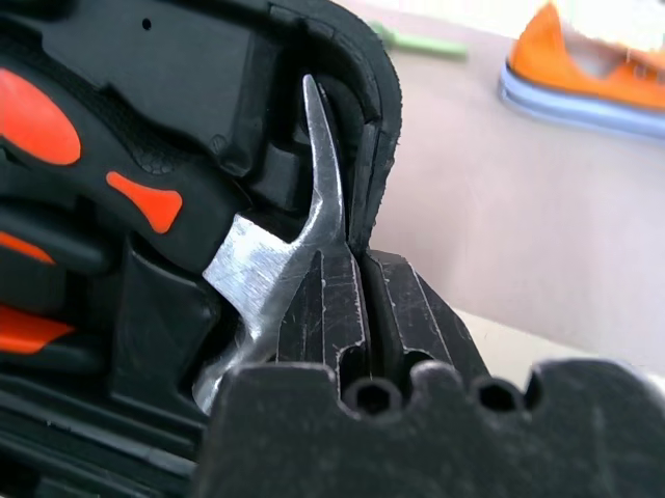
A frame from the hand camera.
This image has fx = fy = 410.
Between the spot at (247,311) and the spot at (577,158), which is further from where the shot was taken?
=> spot at (577,158)
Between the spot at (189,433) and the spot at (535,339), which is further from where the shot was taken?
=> spot at (535,339)
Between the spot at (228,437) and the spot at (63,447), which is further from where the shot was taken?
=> spot at (63,447)
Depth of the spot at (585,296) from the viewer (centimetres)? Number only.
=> 20.3
